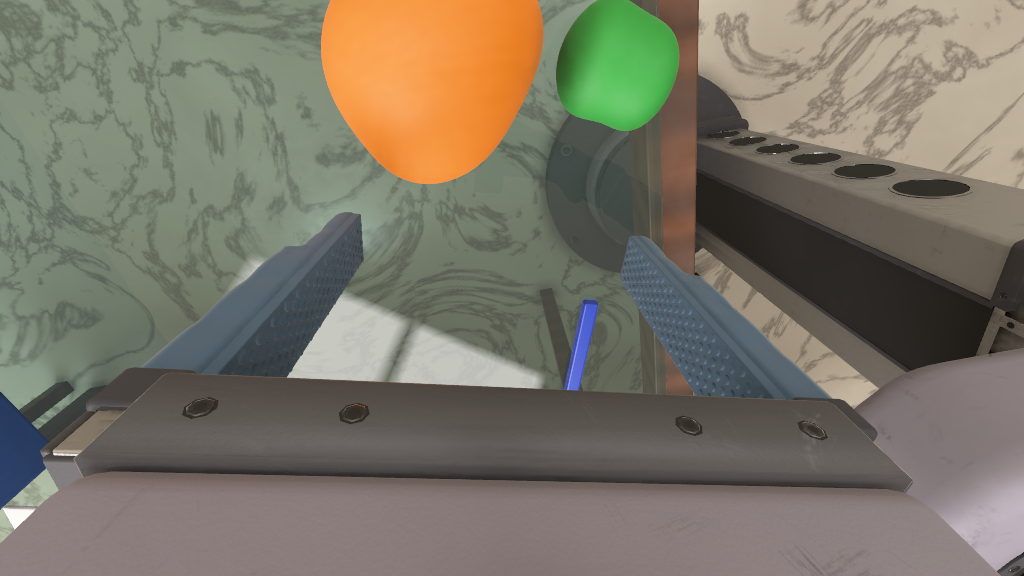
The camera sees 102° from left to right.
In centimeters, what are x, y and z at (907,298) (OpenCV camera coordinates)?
(40.0, 1.1, 42.4)

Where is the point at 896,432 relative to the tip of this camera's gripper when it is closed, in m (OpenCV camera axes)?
(0.223, 0.101, 0.028)

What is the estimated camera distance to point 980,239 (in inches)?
13.68

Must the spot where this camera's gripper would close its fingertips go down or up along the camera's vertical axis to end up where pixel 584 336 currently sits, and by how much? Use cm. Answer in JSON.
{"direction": "down", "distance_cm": 5.6}

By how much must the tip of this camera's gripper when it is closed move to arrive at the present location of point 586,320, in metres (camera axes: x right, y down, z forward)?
(0.062, 0.044, 0.099)

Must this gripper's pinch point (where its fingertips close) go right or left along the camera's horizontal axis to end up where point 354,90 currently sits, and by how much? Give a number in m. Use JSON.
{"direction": "left", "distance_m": 0.048}

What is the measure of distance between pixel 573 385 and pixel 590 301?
7.5 cm

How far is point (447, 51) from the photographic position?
14.3 cm

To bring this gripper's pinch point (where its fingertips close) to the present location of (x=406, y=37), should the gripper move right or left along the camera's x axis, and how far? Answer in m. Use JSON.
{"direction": "left", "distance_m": 0.027}

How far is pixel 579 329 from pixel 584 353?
22mm

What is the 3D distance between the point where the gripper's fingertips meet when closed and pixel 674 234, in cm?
16.8

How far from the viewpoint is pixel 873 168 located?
0.514 meters

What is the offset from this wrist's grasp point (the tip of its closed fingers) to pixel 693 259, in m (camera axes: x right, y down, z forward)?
(0.147, -0.002, 0.116)

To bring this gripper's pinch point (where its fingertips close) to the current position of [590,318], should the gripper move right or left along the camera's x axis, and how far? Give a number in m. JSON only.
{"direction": "right", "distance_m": 0.065}

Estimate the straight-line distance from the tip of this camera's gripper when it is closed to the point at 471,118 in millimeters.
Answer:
64

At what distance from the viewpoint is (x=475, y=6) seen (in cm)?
14.7

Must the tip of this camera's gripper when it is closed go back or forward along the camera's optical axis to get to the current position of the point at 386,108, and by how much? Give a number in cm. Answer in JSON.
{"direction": "back", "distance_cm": 5.9}

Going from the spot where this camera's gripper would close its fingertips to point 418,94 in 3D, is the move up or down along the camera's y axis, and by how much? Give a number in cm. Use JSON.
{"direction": "up", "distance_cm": 4.7}

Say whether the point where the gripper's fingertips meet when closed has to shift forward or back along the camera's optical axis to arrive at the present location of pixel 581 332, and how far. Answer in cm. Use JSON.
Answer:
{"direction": "forward", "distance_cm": 10.4}
